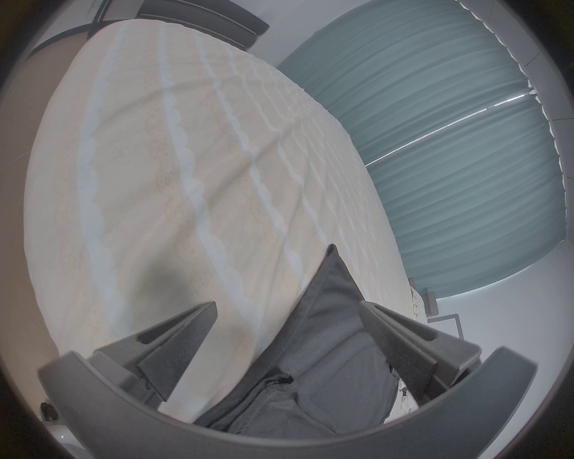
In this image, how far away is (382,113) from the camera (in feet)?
3.49

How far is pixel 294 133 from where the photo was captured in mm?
282

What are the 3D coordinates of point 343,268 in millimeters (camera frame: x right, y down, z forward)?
(90, 62, 232)

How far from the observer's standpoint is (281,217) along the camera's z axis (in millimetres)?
174

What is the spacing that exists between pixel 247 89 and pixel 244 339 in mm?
358

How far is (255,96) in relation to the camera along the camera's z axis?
0.23m

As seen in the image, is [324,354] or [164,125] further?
[324,354]

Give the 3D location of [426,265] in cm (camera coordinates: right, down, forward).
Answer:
(155.3, 40.1, 131.5)

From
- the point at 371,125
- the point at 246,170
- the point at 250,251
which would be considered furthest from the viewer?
the point at 371,125

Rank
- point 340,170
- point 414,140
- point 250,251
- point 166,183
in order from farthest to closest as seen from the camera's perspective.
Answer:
point 414,140 > point 340,170 > point 250,251 > point 166,183

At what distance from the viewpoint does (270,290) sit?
13.4 centimetres

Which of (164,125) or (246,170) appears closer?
(164,125)

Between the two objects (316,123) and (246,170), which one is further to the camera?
(316,123)

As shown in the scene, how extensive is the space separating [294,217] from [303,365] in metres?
0.17

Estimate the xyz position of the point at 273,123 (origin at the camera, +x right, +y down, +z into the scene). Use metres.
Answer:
(-0.020, -0.180, 0.232)

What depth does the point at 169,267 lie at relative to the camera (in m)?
0.08

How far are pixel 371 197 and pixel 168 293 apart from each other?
2.832 ft

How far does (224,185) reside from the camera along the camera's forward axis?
0.431ft

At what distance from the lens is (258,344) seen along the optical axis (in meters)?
0.11

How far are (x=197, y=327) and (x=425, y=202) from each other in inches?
69.22

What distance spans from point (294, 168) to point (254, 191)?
0.10 m

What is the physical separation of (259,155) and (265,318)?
0.18 meters

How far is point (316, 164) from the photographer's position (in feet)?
1.00
